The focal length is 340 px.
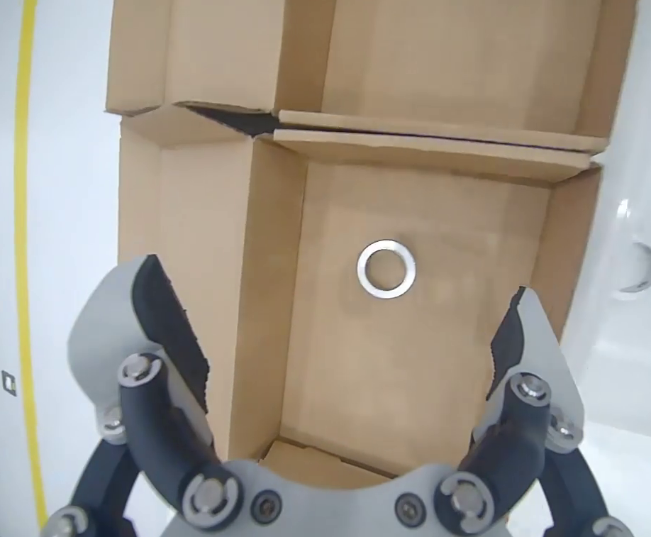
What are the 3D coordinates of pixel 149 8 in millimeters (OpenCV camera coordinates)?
(-192, -282, 358)

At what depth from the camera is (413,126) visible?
214mm

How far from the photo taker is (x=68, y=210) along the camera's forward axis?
4.684 feet

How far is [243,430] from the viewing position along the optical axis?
0.320 meters

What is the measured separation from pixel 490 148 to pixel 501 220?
0.262 ft

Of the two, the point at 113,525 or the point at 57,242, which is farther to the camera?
the point at 57,242

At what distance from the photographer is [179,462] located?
2.57 inches

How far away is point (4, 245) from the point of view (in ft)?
5.266

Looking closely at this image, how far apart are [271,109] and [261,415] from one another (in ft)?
0.905

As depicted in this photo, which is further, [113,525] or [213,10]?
[213,10]

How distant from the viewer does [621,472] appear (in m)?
0.250

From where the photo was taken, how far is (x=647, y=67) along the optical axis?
15.3 centimetres

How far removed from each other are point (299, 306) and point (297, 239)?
0.065m

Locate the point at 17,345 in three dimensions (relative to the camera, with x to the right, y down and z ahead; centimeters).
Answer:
(-156.3, 38.7, 167.8)

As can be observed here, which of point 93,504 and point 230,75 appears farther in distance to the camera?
point 230,75

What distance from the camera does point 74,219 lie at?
4.672 ft

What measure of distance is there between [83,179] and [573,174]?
1.668m

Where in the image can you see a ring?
(363,269)
